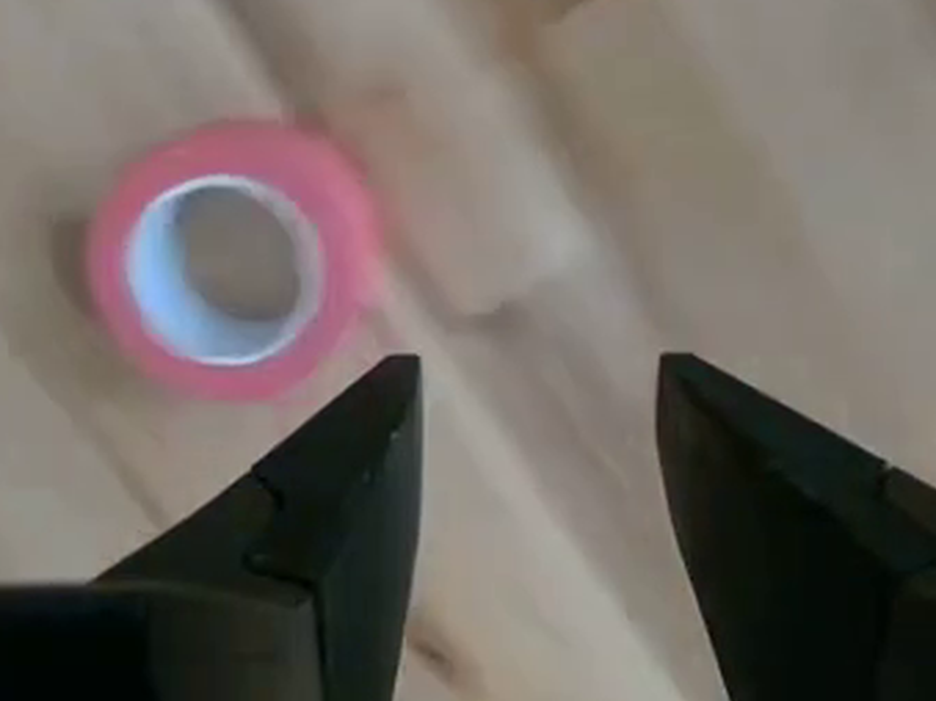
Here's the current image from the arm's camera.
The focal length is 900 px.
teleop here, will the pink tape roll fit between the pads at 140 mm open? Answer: yes
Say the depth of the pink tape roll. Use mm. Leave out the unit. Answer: 203
